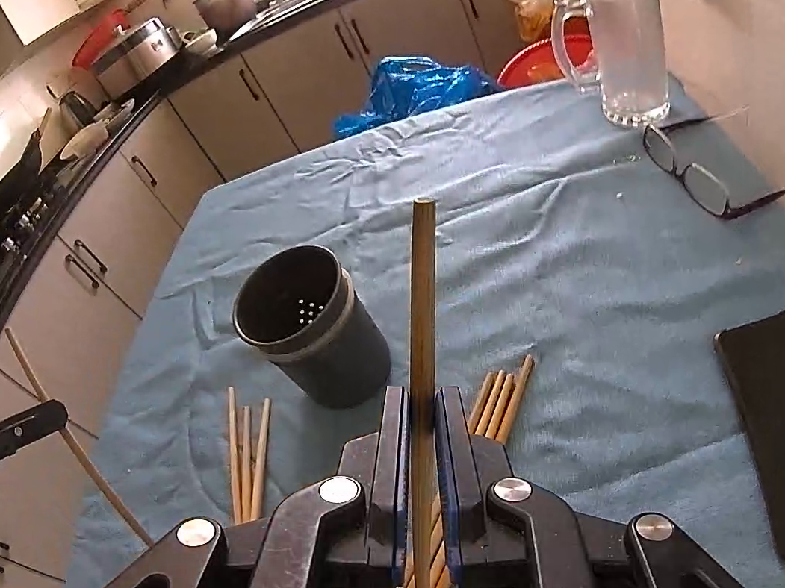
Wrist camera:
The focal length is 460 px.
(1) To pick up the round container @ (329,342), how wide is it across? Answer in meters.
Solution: The round container @ (329,342): about 0.069m.
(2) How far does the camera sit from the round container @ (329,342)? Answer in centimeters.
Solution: About 27.9cm.
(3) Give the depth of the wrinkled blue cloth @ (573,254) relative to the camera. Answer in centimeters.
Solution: Estimated at 35.4cm.
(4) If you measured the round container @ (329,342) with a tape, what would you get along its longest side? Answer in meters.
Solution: Somewhere around 0.123m.
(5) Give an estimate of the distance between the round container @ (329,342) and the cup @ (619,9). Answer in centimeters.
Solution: roughly 39.1cm
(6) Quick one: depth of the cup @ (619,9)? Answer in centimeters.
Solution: I'd say 34.7cm.
